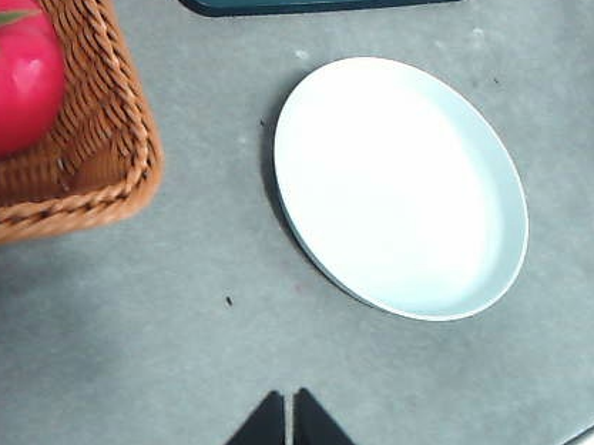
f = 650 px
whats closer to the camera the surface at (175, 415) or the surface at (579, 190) surface at (175, 415)
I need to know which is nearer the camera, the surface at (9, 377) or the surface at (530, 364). surface at (9, 377)
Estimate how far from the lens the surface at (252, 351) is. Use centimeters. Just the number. 34.7
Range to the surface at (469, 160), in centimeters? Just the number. 46.8
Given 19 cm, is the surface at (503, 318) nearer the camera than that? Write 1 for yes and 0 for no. 0
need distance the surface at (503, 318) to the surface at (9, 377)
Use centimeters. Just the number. 30.0
